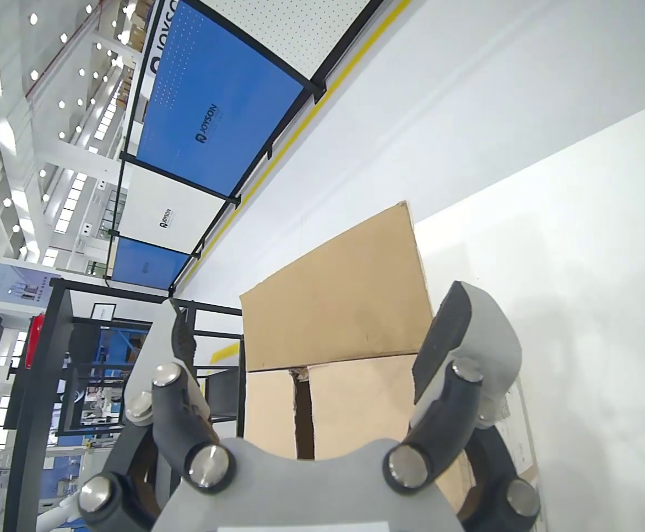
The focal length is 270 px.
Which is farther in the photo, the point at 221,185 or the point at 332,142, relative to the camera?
the point at 221,185

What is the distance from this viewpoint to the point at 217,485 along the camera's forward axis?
57 mm

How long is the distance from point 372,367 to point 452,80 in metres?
1.439

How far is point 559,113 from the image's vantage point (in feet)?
2.717

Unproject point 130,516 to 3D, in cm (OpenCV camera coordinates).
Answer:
(-4.7, 6.2, 5.9)

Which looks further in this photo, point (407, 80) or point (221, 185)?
point (221, 185)

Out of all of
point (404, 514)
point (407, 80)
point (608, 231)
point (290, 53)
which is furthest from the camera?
point (290, 53)

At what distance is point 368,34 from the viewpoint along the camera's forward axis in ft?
6.013

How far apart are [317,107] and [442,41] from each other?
1097mm

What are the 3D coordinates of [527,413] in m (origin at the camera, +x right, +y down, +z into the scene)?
(0.202, 0.148, 0.253)

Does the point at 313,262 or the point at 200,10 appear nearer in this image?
the point at 313,262

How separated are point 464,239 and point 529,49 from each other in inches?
44.66

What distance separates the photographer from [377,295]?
0.745 feet

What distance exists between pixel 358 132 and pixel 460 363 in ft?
5.871

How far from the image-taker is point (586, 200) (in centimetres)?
25.4

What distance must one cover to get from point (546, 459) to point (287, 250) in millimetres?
1802

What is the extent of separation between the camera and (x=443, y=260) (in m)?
0.363

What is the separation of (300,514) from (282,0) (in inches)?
90.48

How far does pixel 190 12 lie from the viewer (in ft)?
5.221

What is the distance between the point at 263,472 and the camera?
0.200 feet

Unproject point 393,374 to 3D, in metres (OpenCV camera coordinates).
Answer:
(0.052, 0.086, 0.201)

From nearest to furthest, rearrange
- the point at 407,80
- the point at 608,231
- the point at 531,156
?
the point at 608,231, the point at 531,156, the point at 407,80

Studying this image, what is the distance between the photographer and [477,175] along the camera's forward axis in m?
1.001
